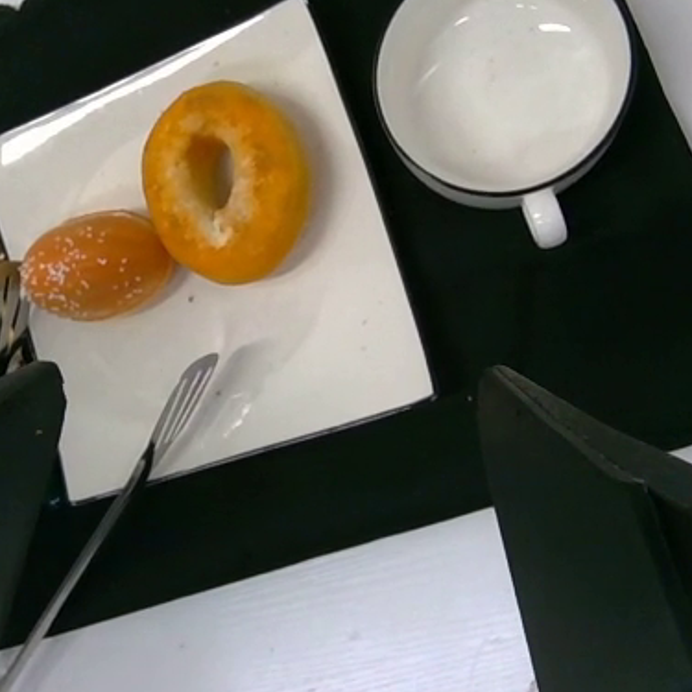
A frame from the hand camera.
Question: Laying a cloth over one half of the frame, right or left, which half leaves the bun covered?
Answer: Left.

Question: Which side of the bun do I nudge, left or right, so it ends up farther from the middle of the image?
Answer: Right.

